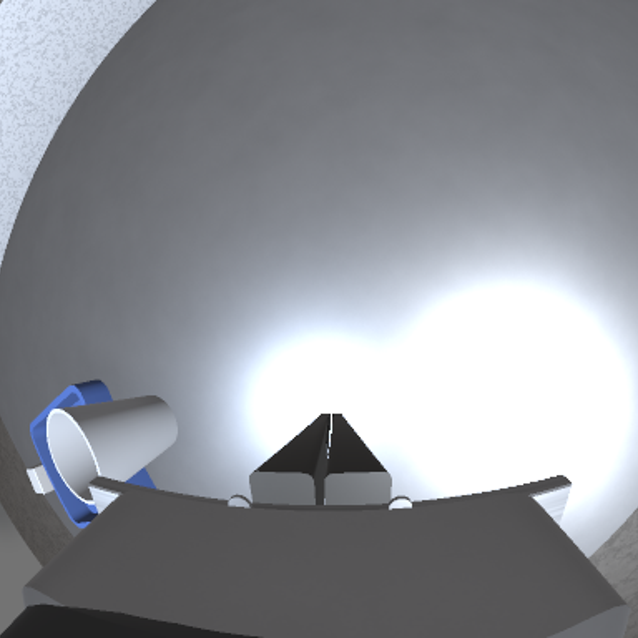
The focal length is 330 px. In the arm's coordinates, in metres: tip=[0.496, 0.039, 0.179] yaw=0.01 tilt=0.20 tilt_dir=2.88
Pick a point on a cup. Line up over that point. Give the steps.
Cup: at (110, 439)
Spot straight below the gripper: (360, 376)
Gap right in the picture ≈ -0.168 m
Gap up in the picture ≈ -0.039 m
Picture right, in the arm's axes = (cos(yaw), sin(yaw)) = (cos(0.01), sin(0.01)) = (1.000, 0.010)
Picture up, in the arm's axes = (-sin(yaw), cos(yaw)) = (-0.010, 1.000)
Move = gap right × picture right + gap up × picture up = -0.168 × (1.000, 0.010) + (-0.039) × (-0.010, 1.000) = (-0.168, -0.041) m
Goal = tip + move = (0.496, 0.039) + (-0.168, -0.041) = (0.328, -0.002) m
Distance to move = √((-0.168)² + (-0.041)²) = 0.173 m
Already lined up (within 0.02 m)? 0.173 ≥ 0.02, so no
